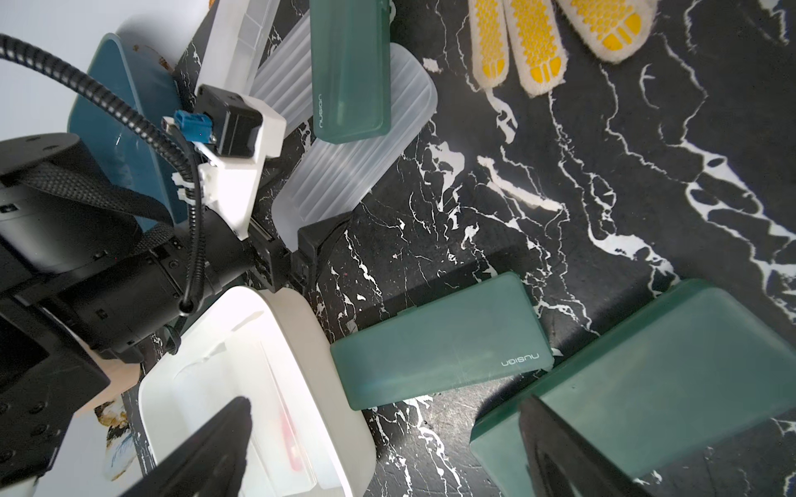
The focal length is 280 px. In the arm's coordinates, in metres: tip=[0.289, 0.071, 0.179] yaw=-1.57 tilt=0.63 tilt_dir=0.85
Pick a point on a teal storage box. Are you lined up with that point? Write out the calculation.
Teal storage box: at (689, 371)
Where the gripper would land if lowered straight down: (474, 309)
Error right in the picture ≈ 0.122 m
Error up in the picture ≈ -0.018 m
Picture right, in the arm's axes = (cos(yaw), sin(yaw)) = (cos(-1.57), sin(-1.57)) = (0.001, -1.000)
Picture up, in the arm's axes = (-sin(yaw), cos(yaw)) = (1.000, 0.001)
Move = error right × picture right + error up × picture up = 0.122 × (0.001, -1.000) + (-0.018) × (1.000, 0.001) = (-0.018, -0.122) m
Target = tip + move = (0.289, 0.071) + (-0.018, -0.122) = (0.271, -0.051) m
Length of the move = √((-0.018)² + (-0.122)²) = 0.123 m
Lined up (within 0.02 m)? 0.123 ≥ 0.02, so no
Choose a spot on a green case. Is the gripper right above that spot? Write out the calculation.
Green case: at (468, 338)
Where the gripper would land if lowered straight down: (474, 309)
Error right in the picture ≈ -0.004 m
Error up in the picture ≈ -0.023 m
Picture right, in the arm's axes = (cos(yaw), sin(yaw)) = (cos(-1.57), sin(-1.57)) = (0.001, -1.000)
Picture up, in the arm's axes = (-sin(yaw), cos(yaw)) = (1.000, 0.001)
Move = error right × picture right + error up × picture up = -0.004 × (0.001, -1.000) + (-0.023) × (1.000, 0.001) = (-0.023, 0.004) m
Target = tip + move = (0.289, 0.071) + (-0.023, 0.004) = (0.266, 0.075) m
Length of the move = √((-0.023)² + 0.004²) = 0.023 m
Lined up (within 0.02 m)? 0.023 ≥ 0.02, so no
